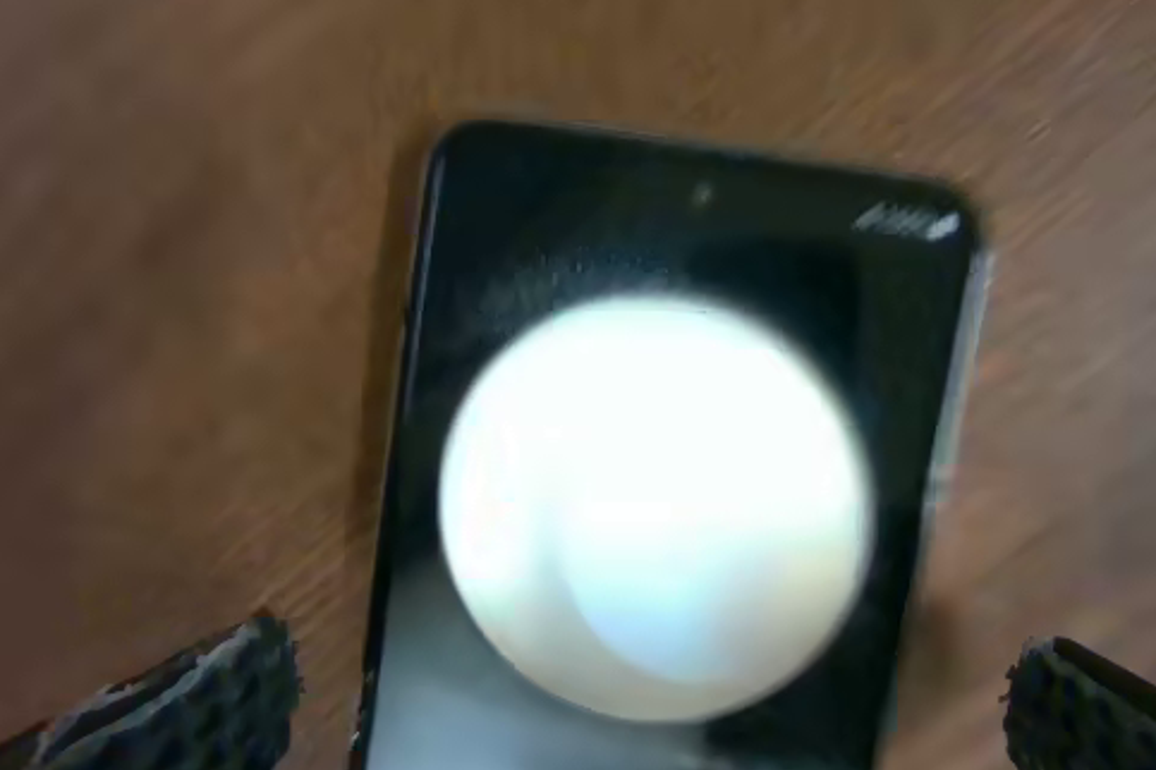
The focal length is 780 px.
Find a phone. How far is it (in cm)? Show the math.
Location: (855, 292)
Opposite edges: (389, 466), (925, 534)
Size in the image = √((925 − 389)² + (534 − 466)²) = 540 px
Actual size ≈ 7.6 cm
Distance from the camera = focal length × actual size / size in the image = 780 × 7.6 / 540 = 11.0 cm
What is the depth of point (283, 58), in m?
0.112
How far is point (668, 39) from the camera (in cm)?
10.7
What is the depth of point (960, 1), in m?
0.103
